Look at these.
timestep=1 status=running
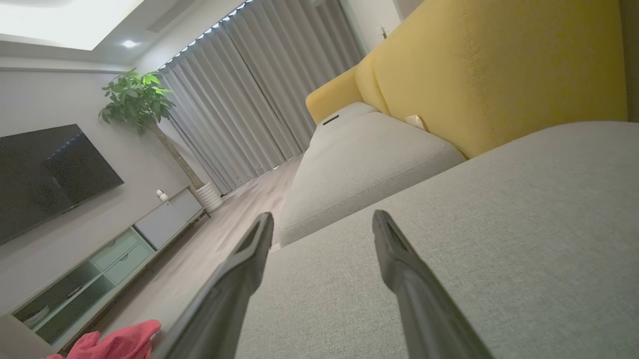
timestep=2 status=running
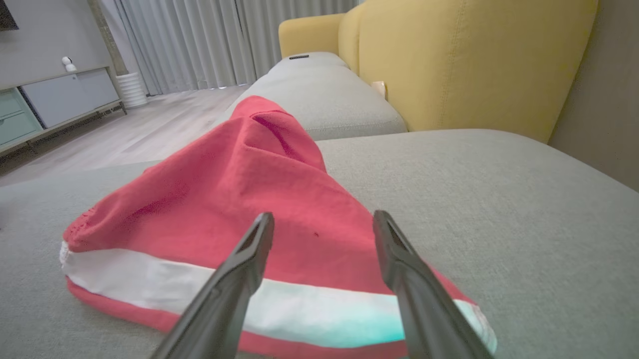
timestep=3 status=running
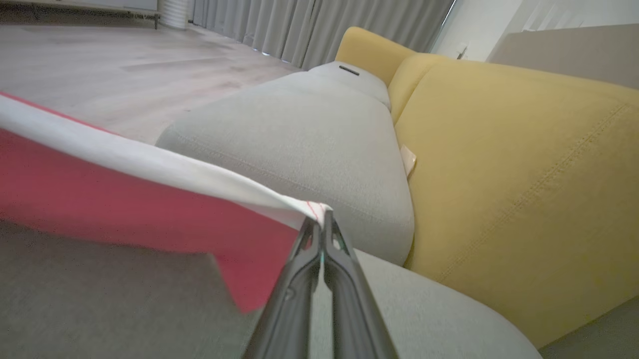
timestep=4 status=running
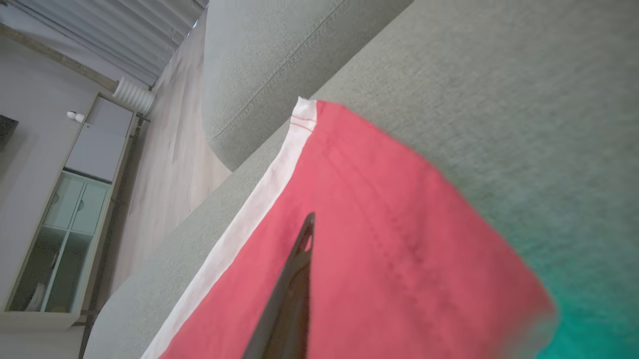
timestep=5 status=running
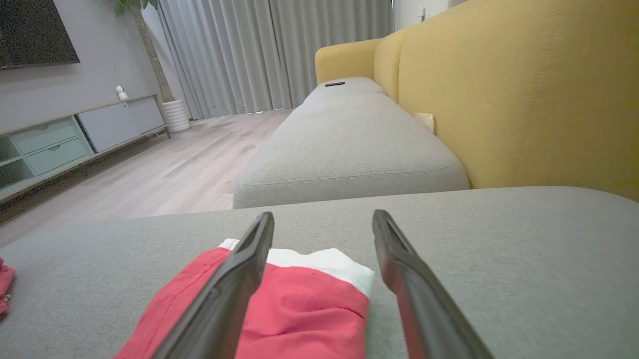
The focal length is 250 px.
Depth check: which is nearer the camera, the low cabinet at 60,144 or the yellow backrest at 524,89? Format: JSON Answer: {"result": "yellow backrest"}
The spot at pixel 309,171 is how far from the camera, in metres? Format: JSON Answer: {"result_m": 0.56}
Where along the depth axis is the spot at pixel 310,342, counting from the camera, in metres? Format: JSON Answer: {"result_m": 0.14}
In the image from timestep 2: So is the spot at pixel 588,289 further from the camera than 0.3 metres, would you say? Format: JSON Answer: {"result": false}
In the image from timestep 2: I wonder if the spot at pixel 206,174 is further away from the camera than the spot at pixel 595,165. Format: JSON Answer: {"result": false}
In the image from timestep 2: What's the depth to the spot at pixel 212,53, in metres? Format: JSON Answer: {"result_m": 3.26}
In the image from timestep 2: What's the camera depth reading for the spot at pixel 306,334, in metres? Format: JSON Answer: {"result_m": 0.13}
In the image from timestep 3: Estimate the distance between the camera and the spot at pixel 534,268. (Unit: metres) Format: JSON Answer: {"result_m": 0.37}
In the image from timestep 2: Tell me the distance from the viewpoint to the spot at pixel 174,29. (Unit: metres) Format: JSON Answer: {"result_m": 3.10}
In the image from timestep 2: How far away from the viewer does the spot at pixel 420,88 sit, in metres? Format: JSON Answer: {"result_m": 0.59}
